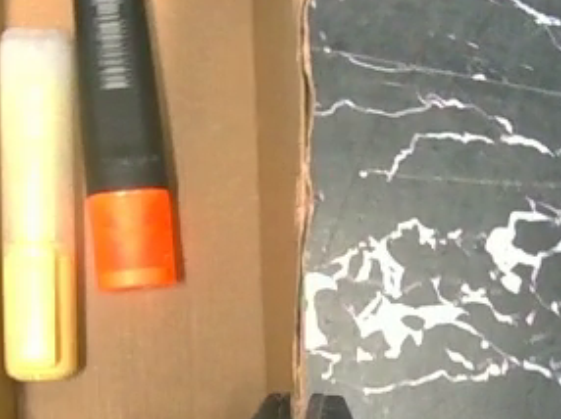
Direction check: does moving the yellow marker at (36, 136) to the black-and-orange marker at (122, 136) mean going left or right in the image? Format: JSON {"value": "right"}
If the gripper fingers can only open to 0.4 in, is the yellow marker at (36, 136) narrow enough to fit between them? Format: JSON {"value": false}
